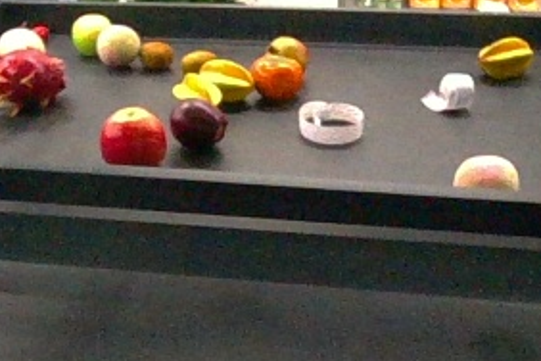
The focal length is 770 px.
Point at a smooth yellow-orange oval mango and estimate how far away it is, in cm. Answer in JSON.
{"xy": [505, 58], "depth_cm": 133.0}
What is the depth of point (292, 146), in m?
1.144
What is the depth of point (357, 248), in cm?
81.7
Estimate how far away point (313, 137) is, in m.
1.155
